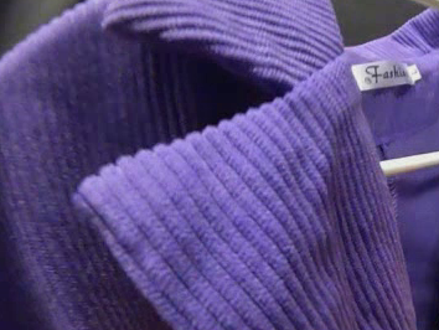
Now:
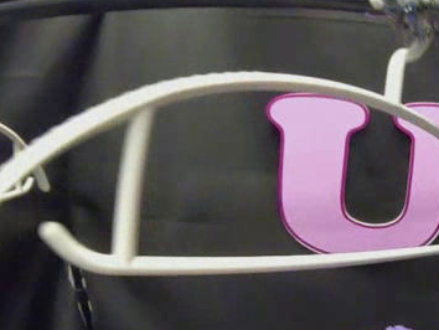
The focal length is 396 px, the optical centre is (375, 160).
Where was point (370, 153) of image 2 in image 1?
hidden
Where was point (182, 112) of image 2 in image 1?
hidden
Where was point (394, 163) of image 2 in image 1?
hidden
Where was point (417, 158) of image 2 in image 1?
out of view
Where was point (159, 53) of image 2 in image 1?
hidden
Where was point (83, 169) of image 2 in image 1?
hidden
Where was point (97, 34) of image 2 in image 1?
hidden
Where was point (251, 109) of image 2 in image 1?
hidden
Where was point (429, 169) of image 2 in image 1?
out of view
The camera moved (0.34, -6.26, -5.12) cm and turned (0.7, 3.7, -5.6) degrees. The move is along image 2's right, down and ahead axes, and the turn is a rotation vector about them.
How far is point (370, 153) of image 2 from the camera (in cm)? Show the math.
In image 1: hidden, so can't triangulate
Depth by eye ≈ 59.0 cm
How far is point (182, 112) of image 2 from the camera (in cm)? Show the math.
In image 1: hidden, so can't triangulate
Depth by eye ≈ 53.6 cm
